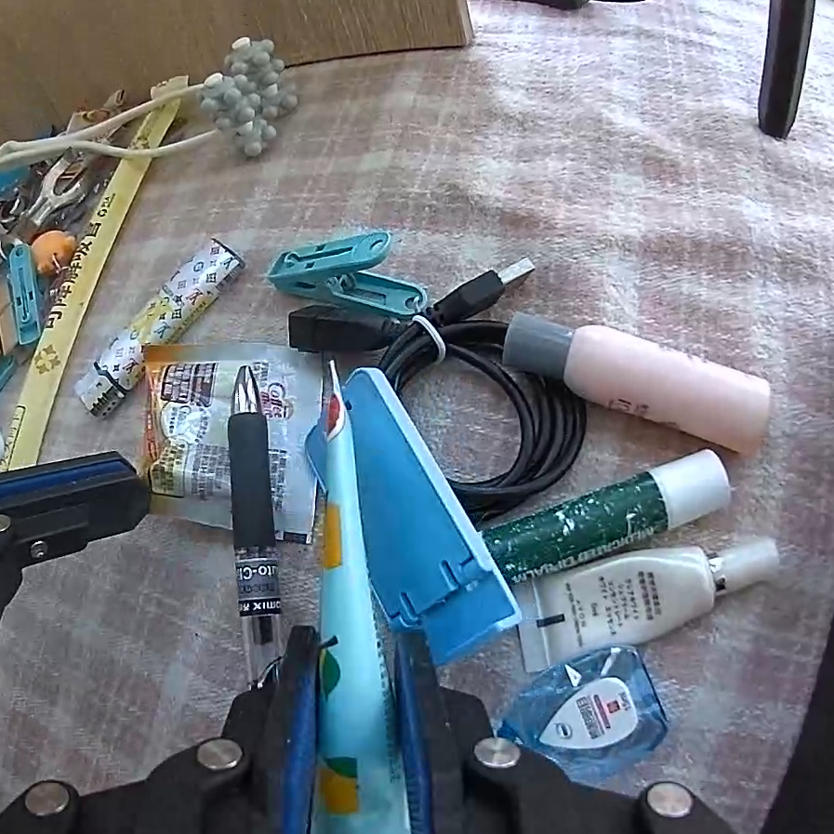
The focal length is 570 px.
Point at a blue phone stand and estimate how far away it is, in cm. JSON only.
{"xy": [421, 509], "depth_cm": 13.5}
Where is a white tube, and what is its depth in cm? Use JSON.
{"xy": [635, 596], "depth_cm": 12.4}
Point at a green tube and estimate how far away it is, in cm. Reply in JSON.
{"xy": [597, 509], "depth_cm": 12.5}
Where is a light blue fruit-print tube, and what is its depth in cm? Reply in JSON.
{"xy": [346, 619], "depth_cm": 11.4}
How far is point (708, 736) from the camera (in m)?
0.11
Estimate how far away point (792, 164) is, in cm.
13.8
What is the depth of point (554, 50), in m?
0.19
